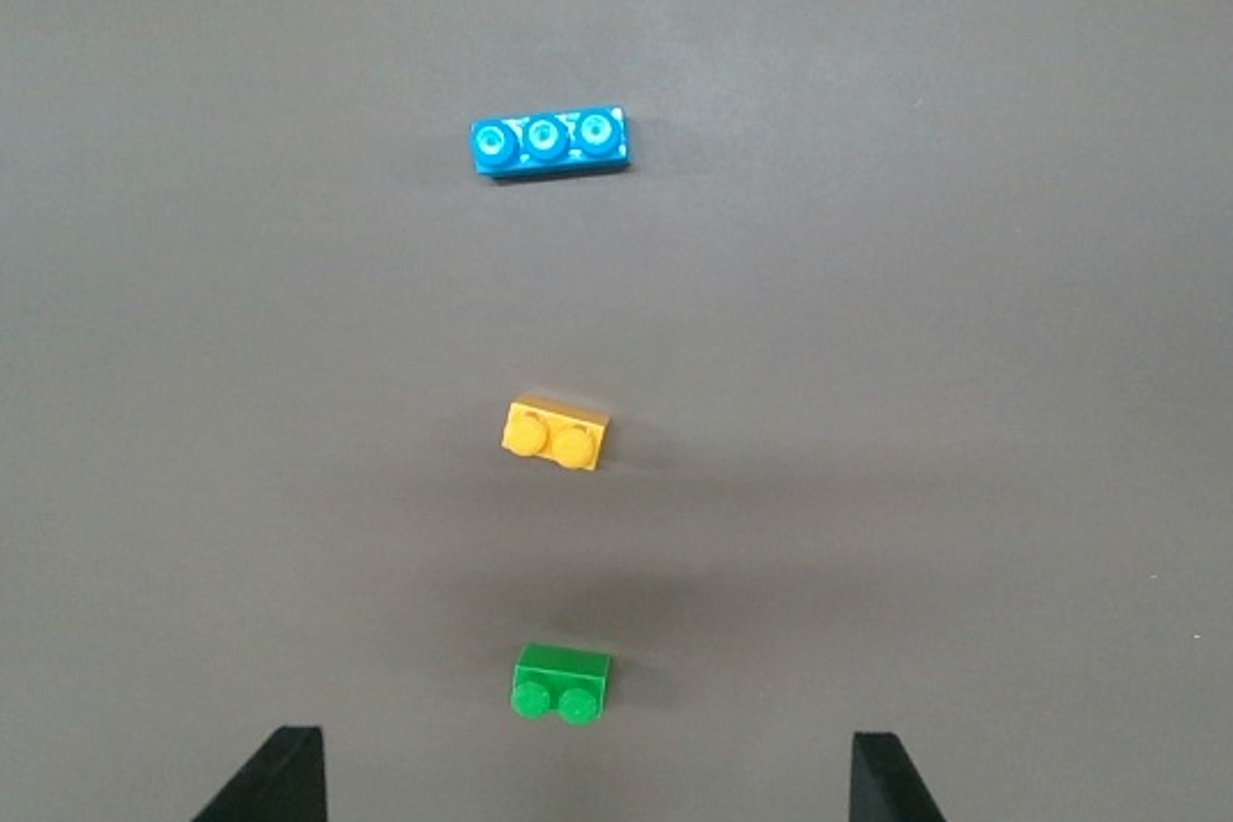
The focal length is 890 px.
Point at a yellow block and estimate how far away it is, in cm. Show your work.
Pixel: (553, 431)
Endpoints: (506, 421), (600, 444)
Span in pixels = √((600 - 506)² + (444 - 421)²) = 97 px
Physical span ≈ 6.2 cm
Depth = focal length × physical span / span in pixels = 890 × 6.2 / 97 = 56.9 cm
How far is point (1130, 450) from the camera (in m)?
0.60
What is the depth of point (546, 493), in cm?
62.2
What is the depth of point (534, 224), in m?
0.59
